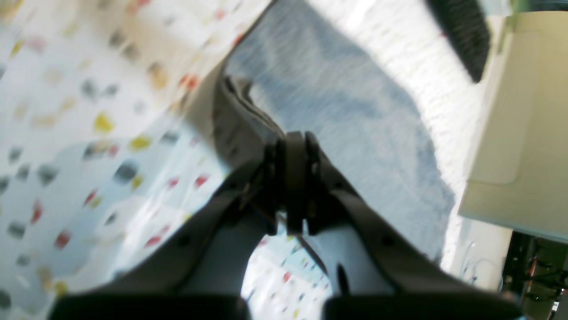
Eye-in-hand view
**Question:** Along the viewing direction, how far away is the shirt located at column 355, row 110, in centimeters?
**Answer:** 32.8cm.

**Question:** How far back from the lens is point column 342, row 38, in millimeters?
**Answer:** 297mm.

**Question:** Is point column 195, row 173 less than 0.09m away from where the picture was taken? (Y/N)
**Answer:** N.

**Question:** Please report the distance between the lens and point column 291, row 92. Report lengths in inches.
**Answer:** 10.2in.

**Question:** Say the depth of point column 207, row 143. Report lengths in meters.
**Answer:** 0.211m.

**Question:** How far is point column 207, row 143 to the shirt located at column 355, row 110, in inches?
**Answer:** 8.2in.

